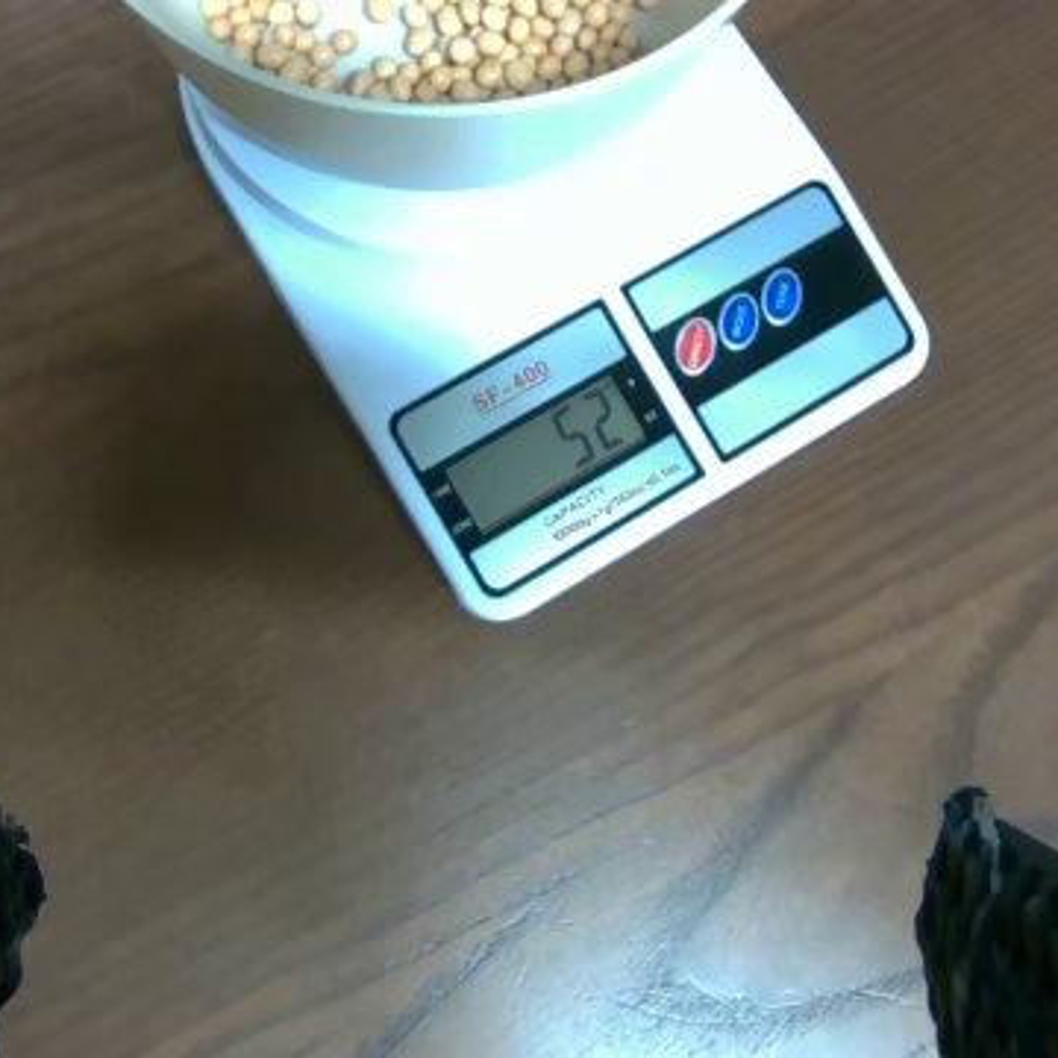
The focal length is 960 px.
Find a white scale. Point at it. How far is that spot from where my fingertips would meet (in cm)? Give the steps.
Where the fingertips would meet: pixel (477, 869), depth ≈ 9.5 cm
White scale: pixel (601, 327), depth ≈ 25.7 cm
Ahead = object depth − fingertip depth = 25.7 − 9.5 = 16.2 cm
Right of the fingertips ≈ 3.2 cm
Down from the fingertips ≈ -8.8 cm
Total distance = √(ahead² + right² + down²) = √(16.2² + 3.2² + (-8.8)²) = 18.7 cm
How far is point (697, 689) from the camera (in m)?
0.26
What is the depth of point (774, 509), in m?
0.27
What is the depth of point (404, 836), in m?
0.25
